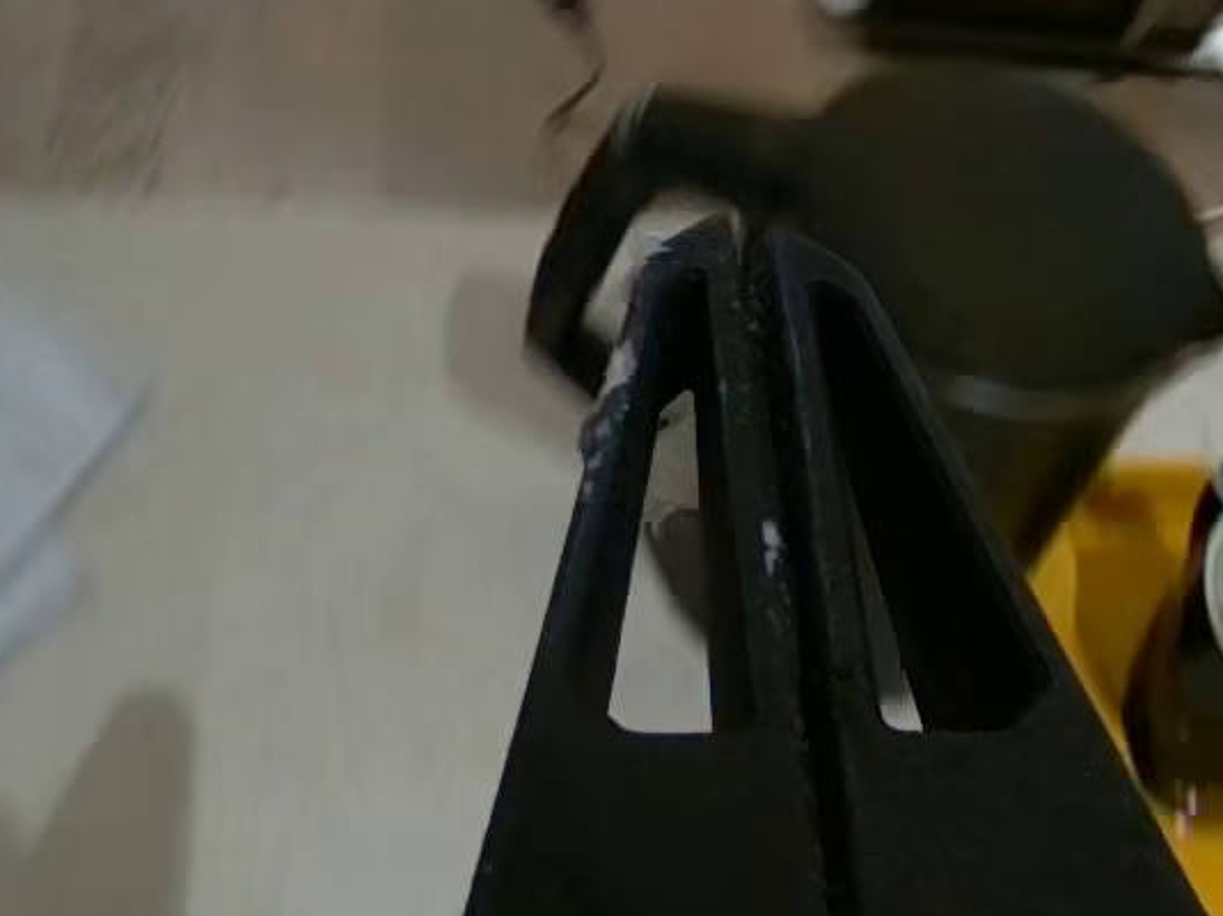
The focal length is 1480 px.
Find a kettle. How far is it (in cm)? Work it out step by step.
Position in the image: (997, 255)
Edge pixels: (594, 151), (1173, 376)
Apparent size = sqrt((1173 - 594)^2 + (376 - 151)^2) = 621 px
Actual size: about 16.6 cm
Depth = focal length * actual size / apparent size = 1480 * 16.6 / 621 = 39.6 cm
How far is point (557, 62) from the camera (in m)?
1.865
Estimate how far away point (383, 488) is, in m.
0.528
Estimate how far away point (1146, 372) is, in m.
0.377
